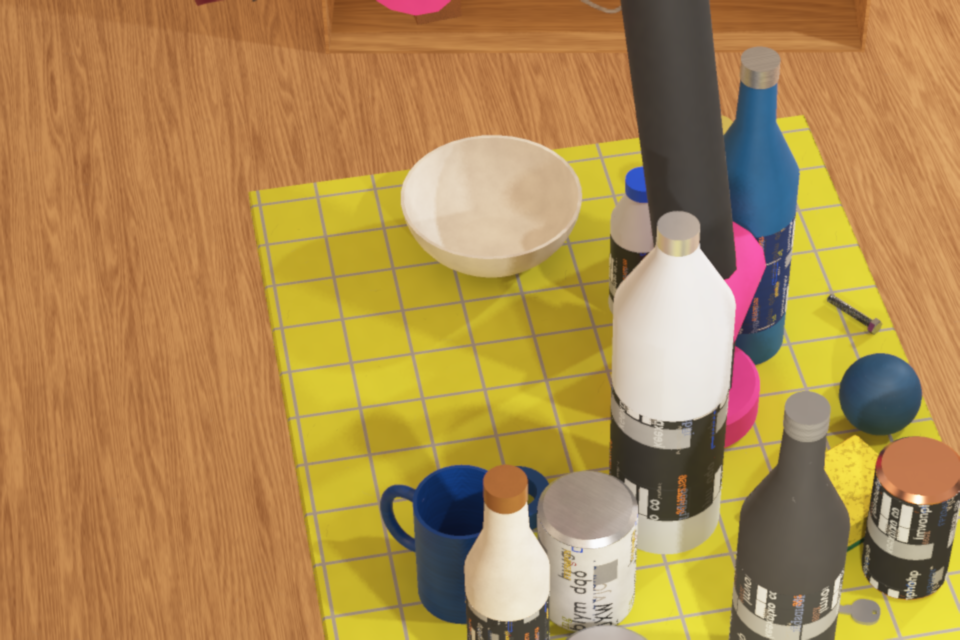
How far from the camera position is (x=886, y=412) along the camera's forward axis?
76.19 inches

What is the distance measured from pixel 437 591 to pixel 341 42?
6.453ft

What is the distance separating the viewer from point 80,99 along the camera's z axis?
3618mm

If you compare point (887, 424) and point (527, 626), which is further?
point (887, 424)

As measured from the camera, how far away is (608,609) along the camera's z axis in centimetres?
182.6

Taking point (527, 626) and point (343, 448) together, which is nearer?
point (527, 626)

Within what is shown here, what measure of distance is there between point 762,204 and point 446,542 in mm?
372

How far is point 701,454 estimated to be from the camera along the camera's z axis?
1823mm

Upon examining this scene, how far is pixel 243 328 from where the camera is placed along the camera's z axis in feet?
10.761

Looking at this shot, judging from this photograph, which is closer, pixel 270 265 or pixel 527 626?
pixel 527 626

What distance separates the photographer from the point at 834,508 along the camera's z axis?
165.2 cm

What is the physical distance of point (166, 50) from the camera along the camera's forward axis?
3.694 metres

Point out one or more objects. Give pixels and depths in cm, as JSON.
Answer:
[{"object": "can", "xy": [589, 548], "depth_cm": 176.9}, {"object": "ball", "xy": [880, 394], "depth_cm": 193.3}]

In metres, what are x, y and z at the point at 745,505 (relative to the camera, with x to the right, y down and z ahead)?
(0.183, 0.128, 1.680)

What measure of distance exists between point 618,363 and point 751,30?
1.991 meters

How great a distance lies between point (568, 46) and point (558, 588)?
195.9 cm

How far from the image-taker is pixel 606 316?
208.0cm

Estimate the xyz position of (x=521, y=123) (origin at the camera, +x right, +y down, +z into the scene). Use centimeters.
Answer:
(6.1, -28.7, 356.0)
